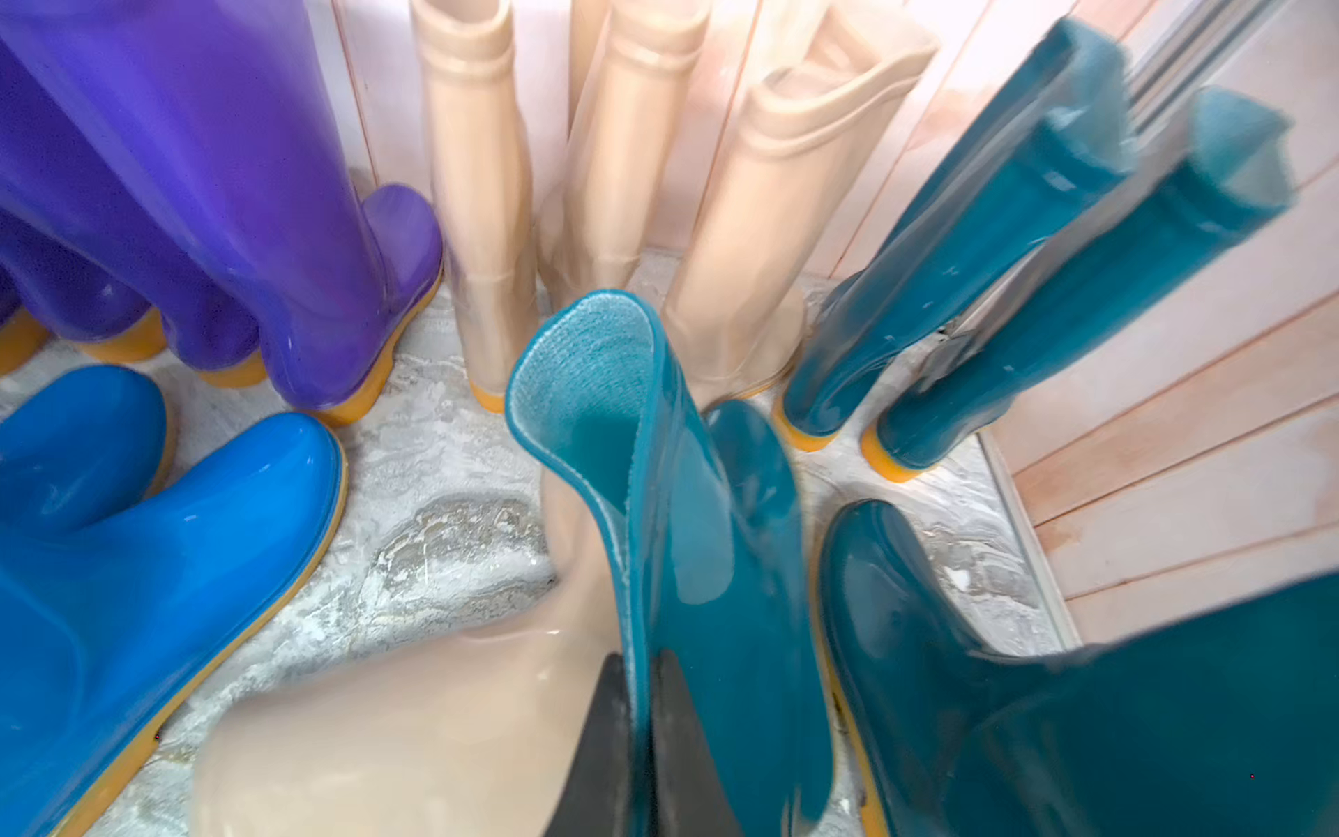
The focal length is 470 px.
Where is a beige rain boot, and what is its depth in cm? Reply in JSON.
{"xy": [462, 30], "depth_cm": 16.5}
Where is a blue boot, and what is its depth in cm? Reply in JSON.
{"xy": [132, 600], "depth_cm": 22.5}
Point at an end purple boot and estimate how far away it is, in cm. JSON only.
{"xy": [188, 85], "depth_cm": 17.7}
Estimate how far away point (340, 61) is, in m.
0.438
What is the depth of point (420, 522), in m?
0.337
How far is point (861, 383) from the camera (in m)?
0.375
